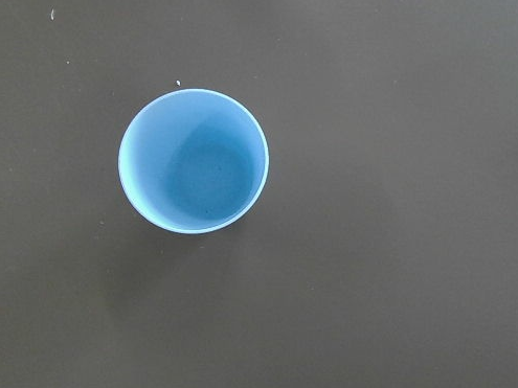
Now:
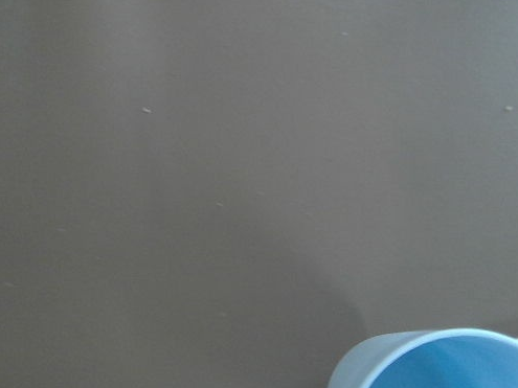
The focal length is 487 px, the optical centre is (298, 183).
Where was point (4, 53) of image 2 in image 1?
out of view
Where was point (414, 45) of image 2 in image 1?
out of view
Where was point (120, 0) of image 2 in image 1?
out of view
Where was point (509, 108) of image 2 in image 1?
out of view
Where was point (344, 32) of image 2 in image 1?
out of view
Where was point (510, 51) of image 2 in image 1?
out of view
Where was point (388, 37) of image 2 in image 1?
out of view
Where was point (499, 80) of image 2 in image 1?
out of view
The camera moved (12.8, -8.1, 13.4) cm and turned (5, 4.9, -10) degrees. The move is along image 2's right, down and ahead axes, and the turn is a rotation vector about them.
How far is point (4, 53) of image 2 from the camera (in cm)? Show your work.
Same point in image 1: out of view, so can't triangulate
Depth by eye ≈ 23.4 cm
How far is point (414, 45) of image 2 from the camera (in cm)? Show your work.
Same point in image 1: out of view, so can't triangulate
Depth by eye ≈ 27.5 cm
